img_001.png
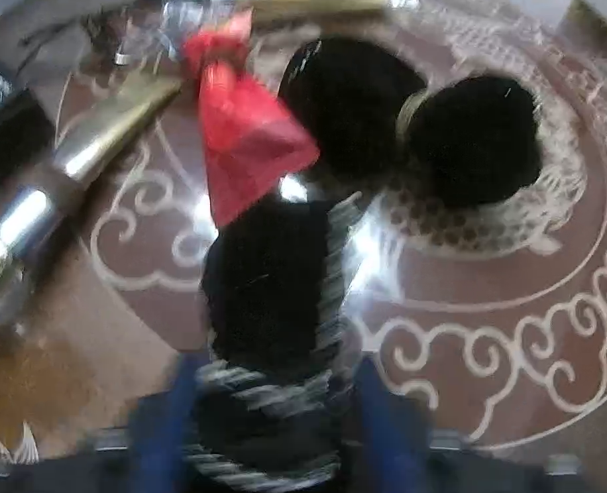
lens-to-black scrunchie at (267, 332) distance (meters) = 0.105
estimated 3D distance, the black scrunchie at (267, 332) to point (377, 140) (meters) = 0.082
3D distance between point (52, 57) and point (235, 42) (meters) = 0.132
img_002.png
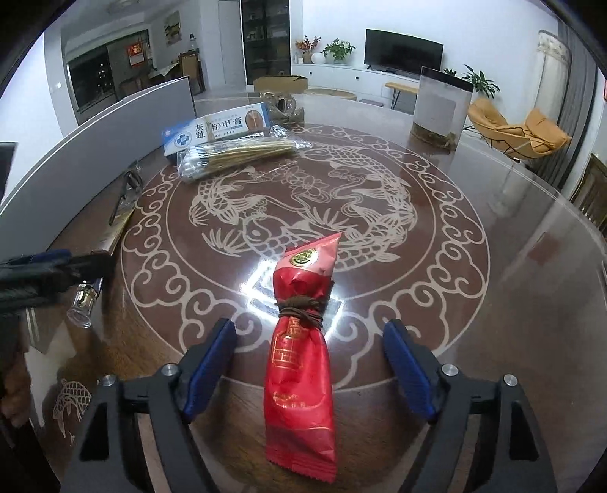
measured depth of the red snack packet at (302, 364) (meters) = 0.088
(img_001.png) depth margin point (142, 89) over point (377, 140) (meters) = 0.034
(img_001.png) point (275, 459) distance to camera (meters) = 0.089
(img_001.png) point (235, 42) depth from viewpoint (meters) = 0.164
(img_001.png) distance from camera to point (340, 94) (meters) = 0.139
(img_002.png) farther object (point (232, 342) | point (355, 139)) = point (355, 139)
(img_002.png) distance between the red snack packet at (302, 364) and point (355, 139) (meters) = 0.282
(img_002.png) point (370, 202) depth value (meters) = 0.190
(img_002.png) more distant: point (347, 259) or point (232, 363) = point (347, 259)
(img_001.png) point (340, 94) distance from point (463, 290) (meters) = 0.085
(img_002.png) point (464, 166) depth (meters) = 0.254
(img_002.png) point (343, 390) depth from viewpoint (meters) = 0.103
